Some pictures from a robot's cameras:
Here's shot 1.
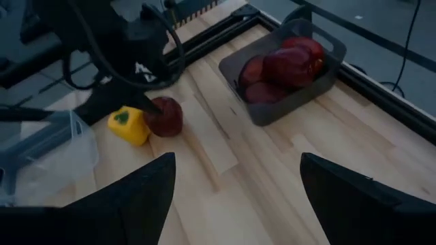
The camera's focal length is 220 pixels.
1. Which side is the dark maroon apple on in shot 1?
Right
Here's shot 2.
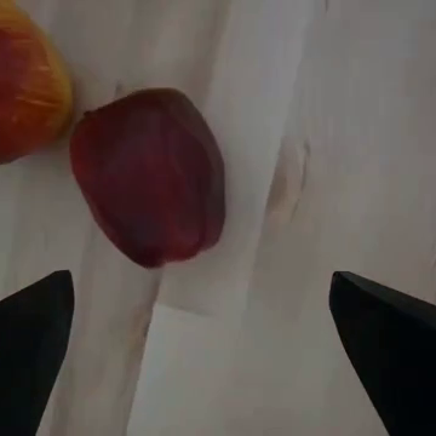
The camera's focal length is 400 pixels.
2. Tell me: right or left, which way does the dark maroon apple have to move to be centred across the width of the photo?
Right
